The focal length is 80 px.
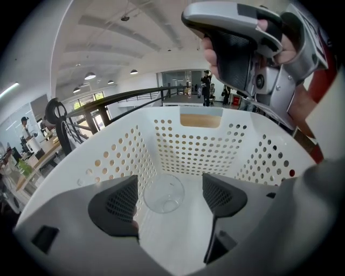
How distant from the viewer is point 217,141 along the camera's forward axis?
17.5 cm

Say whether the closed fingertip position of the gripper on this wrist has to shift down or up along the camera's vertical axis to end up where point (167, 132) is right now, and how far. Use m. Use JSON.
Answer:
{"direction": "up", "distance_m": 0.062}

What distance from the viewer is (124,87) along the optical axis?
20.939 ft

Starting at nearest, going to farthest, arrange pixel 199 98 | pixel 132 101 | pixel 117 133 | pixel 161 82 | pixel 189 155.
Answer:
pixel 117 133, pixel 189 155, pixel 199 98, pixel 161 82, pixel 132 101

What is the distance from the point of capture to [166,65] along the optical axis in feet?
16.117

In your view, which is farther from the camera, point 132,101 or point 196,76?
point 132,101

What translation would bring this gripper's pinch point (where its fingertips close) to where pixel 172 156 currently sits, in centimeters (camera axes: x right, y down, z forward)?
(-0.6, 0.7, 12.7)

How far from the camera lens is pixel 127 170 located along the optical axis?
0.473 ft

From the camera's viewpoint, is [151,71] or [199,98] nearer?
[199,98]

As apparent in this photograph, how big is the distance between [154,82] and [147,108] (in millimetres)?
7266

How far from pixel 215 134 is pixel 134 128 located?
17.8 centimetres

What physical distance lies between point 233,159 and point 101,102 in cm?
103.9

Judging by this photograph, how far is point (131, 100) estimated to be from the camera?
24.786 feet

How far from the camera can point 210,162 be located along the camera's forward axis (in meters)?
0.210

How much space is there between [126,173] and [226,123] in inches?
9.01

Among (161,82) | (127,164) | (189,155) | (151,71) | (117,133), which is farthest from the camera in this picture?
(161,82)

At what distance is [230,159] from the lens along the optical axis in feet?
0.614

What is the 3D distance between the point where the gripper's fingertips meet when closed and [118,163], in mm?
103

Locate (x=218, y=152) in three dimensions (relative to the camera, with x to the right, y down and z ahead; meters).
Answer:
(0.118, 0.042, 0.188)

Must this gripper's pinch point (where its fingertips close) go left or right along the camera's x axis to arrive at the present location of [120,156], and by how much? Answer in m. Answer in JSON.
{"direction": "left", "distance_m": 0.100}

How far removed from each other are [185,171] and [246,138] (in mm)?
200

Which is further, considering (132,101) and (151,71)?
(132,101)

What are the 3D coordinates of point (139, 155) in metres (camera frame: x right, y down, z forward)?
(-0.077, 0.047, 0.183)

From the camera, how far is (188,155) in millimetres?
217

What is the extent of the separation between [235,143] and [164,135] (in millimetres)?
178

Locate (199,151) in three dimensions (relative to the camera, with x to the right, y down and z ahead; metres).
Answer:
(0.072, 0.041, 0.201)

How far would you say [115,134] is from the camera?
0.120 meters
